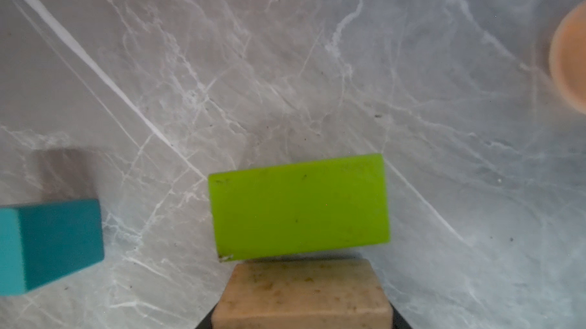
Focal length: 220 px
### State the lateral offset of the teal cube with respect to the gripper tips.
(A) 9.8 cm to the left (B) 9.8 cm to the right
(A) 9.8 cm to the left

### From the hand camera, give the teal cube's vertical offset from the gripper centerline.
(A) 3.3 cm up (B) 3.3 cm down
(A) 3.3 cm up

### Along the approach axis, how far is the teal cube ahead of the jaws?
0.7 cm

